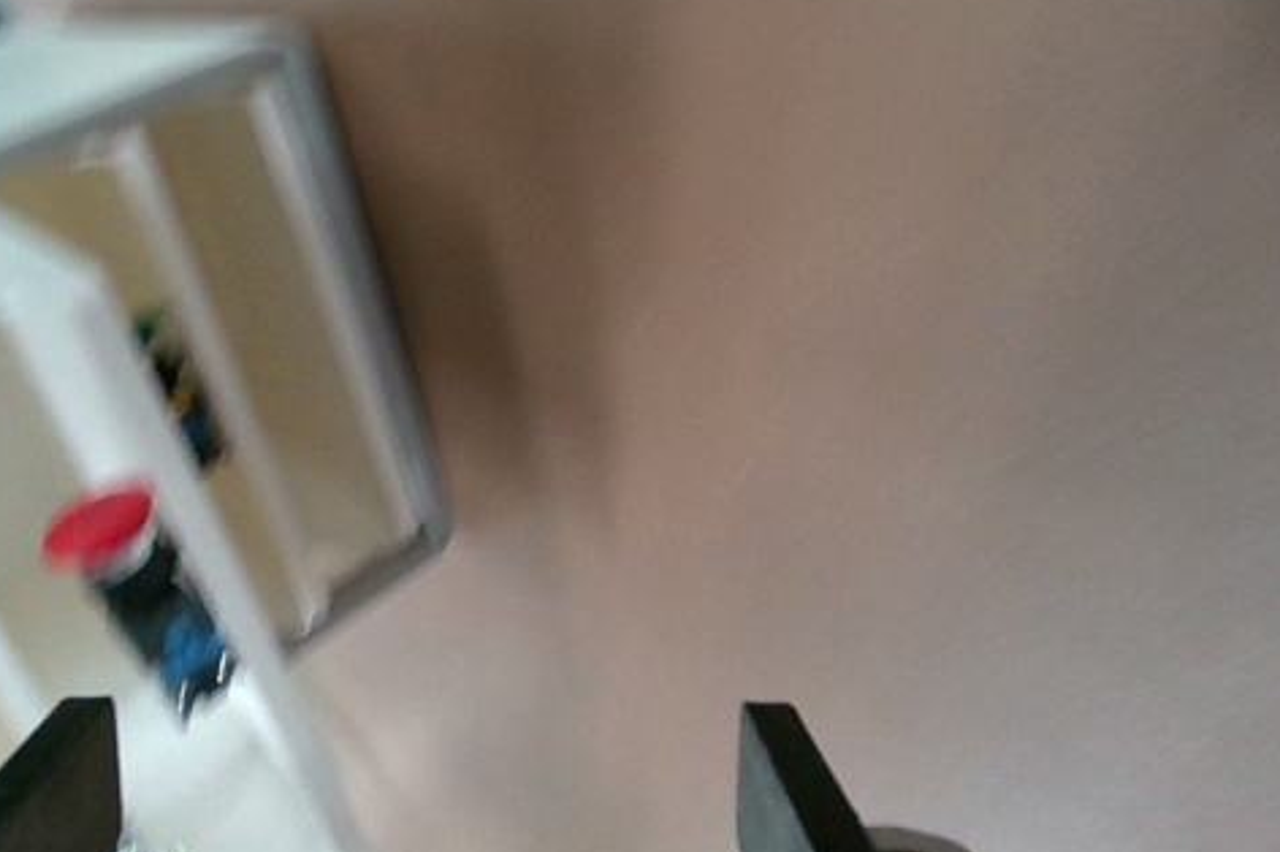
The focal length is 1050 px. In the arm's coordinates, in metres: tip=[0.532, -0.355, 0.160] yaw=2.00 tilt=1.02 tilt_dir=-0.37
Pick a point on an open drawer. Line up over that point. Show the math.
Open drawer: at (329, 354)
Spot straight below the gripper: (986, 309)
Offset right in the picture ≈ -0.286 m
Offset up in the picture ≈ -0.190 m
Picture right, in the arm's axes = (cos(yaw), sin(yaw)) = (cos(2.00), sin(2.00)) = (-0.416, 0.909)
Picture up, in the arm's axes = (-sin(yaw), cos(yaw)) = (-0.909, -0.416)
Move = offset right × picture right + offset up × picture up = -0.286 × (-0.416, 0.909) + (-0.190) × (-0.909, -0.416) = (0.292, -0.181) m
Goal = tip + move = (0.532, -0.355) + (0.292, -0.181) = (0.824, -0.536) m
Length of the move = √(0.292² + (-0.181)²) = 0.344 m
Lined up before the move (within 0.02 m)? 0.344 ≥ 0.02, so no
